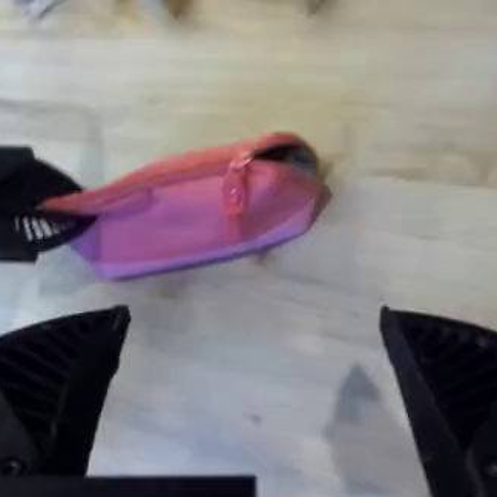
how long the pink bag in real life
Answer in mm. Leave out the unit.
209

